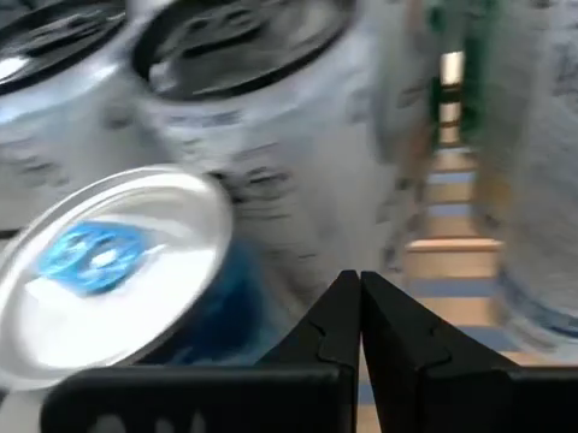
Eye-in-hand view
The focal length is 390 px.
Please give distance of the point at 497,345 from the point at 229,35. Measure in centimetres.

17.0 cm

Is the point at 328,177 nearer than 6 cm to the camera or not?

nope

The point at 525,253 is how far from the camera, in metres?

0.123 m

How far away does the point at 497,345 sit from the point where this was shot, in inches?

6.7 in

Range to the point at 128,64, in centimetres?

9.5 cm

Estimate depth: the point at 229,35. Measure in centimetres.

8.5 cm

